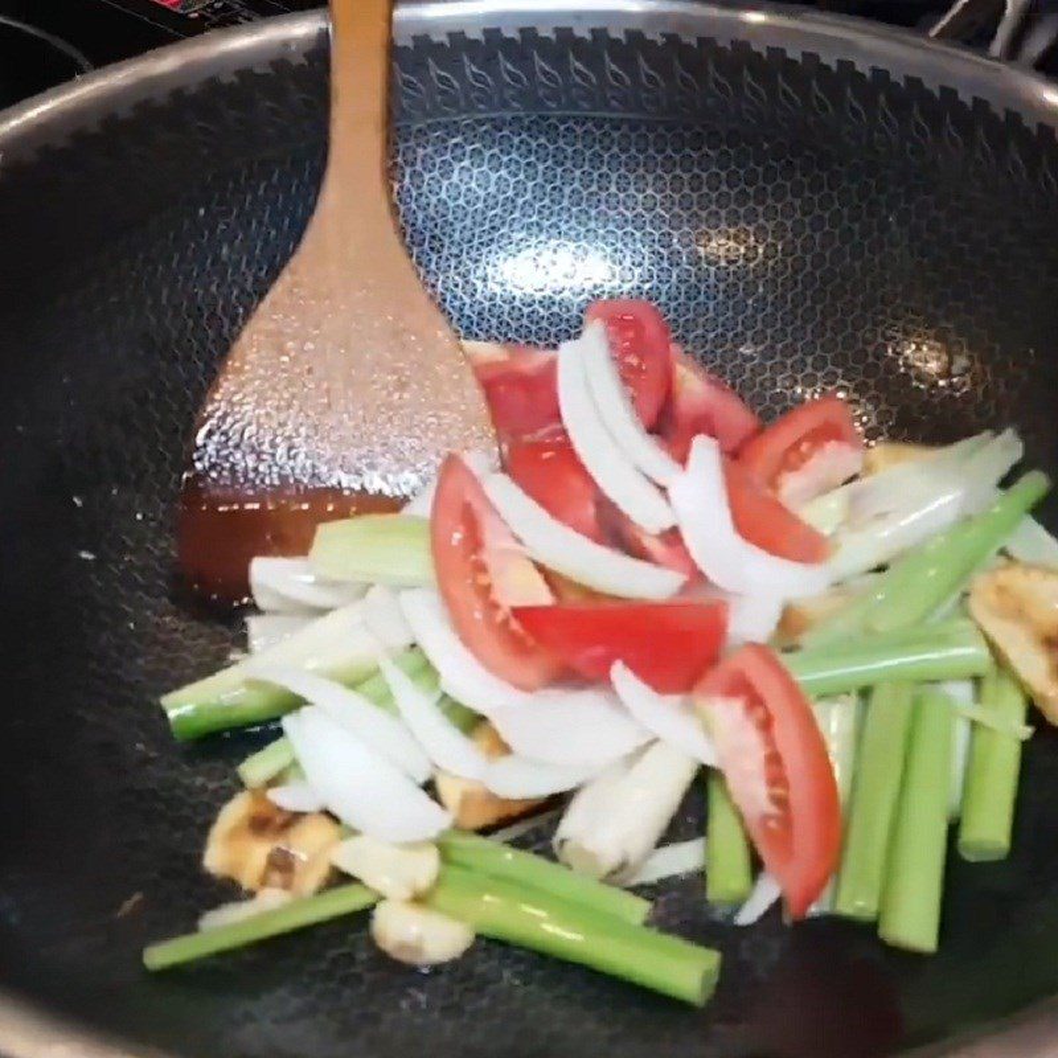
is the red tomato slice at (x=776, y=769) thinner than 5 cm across yes
